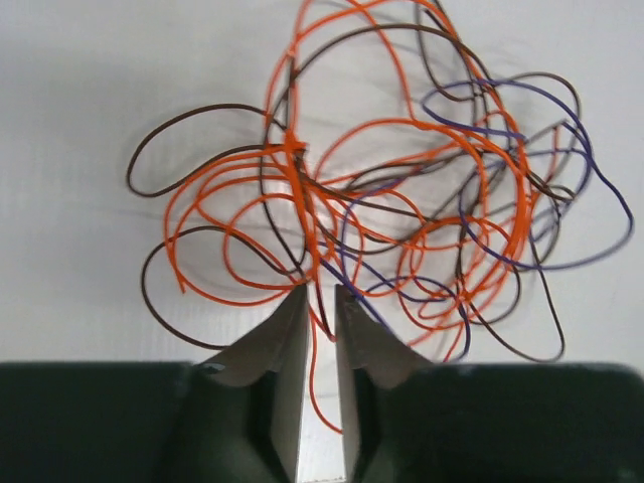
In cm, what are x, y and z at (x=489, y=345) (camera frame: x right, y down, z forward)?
(10.9, 5.7, 23.6)

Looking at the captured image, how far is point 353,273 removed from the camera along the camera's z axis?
0.654 ft

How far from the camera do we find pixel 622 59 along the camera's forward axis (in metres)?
0.221

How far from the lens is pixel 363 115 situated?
0.608 ft

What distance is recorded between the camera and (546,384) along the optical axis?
3.1cm

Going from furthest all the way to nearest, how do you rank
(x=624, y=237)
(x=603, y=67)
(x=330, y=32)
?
1. (x=624, y=237)
2. (x=603, y=67)
3. (x=330, y=32)

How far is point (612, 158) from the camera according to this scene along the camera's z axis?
233mm

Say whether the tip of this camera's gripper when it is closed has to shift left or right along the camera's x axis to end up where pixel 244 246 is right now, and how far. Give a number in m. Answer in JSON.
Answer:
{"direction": "left", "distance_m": 0.029}

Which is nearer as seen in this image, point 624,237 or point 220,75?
point 220,75

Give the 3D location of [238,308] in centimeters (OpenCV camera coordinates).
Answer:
(-3.4, 2.7, 18.8)

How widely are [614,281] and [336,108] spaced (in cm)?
22.3

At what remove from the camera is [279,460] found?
0.068 meters

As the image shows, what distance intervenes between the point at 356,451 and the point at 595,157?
0.252 m

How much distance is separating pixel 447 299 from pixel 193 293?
13.7cm

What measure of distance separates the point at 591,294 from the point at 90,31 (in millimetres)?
308

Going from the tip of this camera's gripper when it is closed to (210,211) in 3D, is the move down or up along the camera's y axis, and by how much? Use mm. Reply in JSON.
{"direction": "up", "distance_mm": 35}

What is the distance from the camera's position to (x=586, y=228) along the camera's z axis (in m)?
0.238

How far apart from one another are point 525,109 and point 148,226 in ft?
0.668

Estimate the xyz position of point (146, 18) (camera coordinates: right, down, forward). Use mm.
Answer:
(-64, -92, 154)

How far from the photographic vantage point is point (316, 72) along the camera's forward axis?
0.576 feet

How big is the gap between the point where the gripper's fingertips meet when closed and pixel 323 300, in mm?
50

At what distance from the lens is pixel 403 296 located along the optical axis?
0.211m

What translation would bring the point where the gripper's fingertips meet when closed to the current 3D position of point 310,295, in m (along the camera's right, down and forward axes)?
(0.001, 0.005, 0.045)

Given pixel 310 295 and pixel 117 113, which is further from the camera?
pixel 310 295

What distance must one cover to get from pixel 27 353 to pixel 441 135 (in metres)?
0.214

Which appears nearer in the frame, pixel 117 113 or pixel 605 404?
pixel 605 404

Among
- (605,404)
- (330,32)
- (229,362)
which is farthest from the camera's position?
(330,32)
